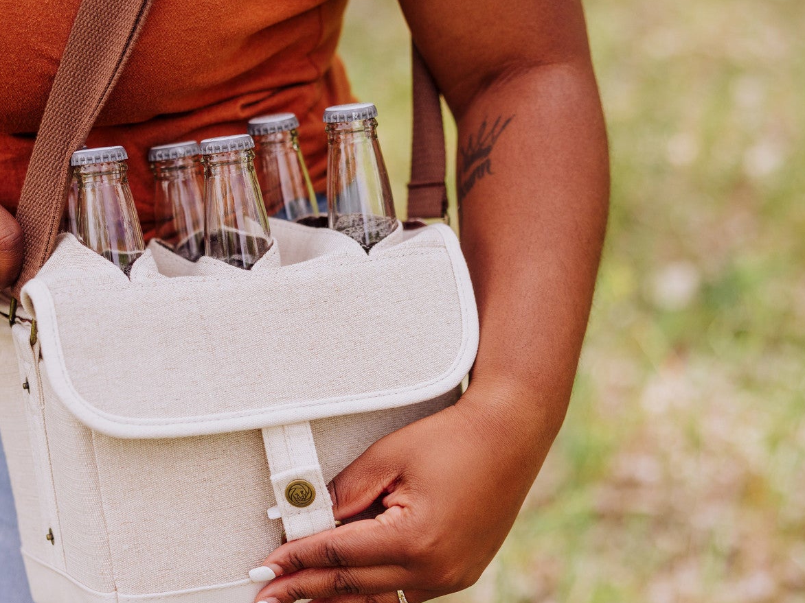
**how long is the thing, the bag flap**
about 21.1 centimeters

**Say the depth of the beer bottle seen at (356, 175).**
about 70.8 centimeters

